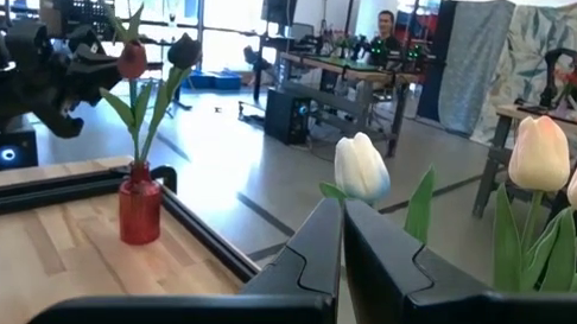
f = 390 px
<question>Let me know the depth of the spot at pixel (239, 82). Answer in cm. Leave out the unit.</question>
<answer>544.8</answer>
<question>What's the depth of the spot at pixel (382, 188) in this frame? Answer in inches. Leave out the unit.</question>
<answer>8.7</answer>
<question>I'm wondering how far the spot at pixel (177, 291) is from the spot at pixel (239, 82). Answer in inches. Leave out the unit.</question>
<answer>201.6</answer>
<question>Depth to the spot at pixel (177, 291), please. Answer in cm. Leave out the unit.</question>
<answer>52.3</answer>
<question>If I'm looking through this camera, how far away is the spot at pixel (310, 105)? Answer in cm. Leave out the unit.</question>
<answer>377.6</answer>
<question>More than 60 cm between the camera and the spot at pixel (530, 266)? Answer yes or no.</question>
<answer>no</answer>
